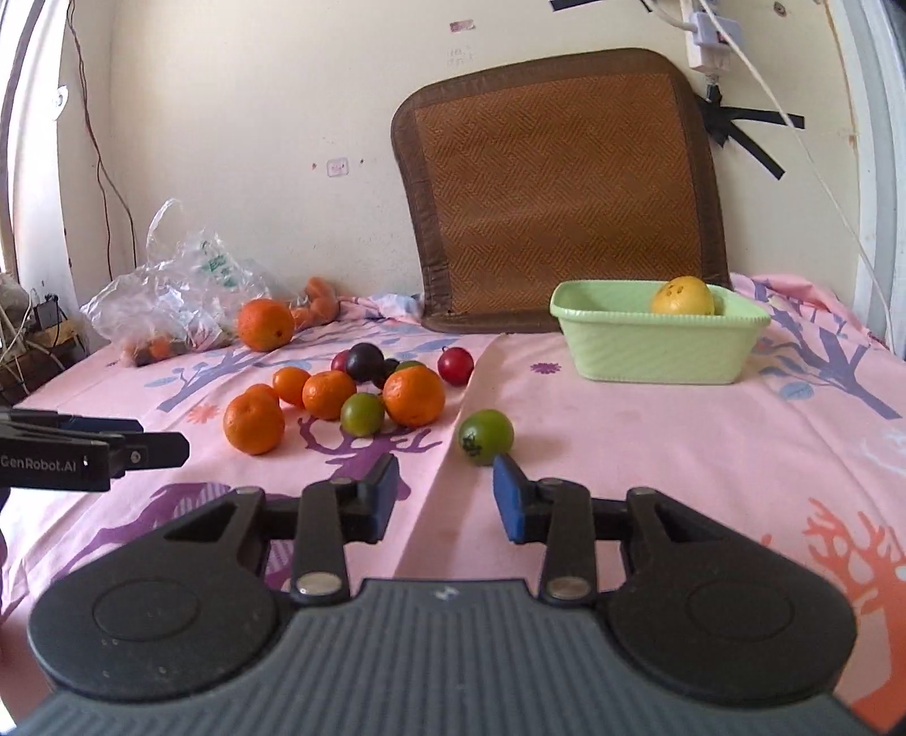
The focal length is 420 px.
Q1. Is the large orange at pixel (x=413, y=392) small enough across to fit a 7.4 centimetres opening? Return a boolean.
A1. true

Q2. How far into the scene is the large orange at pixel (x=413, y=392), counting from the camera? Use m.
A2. Around 0.252 metres.

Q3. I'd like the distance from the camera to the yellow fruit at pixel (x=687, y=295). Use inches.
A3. Roughly 12.9 inches.

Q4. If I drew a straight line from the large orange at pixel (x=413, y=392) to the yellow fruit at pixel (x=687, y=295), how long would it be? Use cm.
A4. 25.9 centimetres or so.

